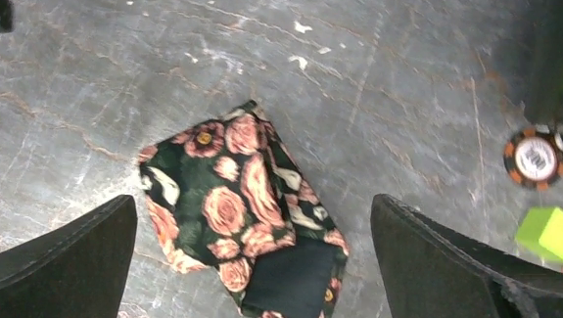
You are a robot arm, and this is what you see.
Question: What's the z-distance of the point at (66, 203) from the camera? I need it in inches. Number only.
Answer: 10.3

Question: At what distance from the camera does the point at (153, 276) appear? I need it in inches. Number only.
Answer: 10.2

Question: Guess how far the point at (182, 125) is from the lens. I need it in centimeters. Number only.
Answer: 27.4

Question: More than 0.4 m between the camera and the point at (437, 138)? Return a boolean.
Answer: False

